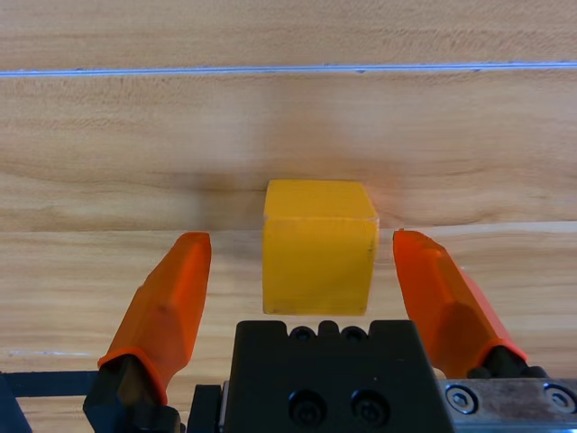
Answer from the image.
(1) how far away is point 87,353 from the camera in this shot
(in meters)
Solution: ~0.191 m
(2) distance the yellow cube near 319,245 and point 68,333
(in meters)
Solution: ~0.152 m
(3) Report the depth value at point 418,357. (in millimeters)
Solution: ~74 mm
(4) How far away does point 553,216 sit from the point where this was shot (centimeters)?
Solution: ~15.7 cm
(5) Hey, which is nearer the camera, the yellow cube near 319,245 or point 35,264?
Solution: the yellow cube near 319,245
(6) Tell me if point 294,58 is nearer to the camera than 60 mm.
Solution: no
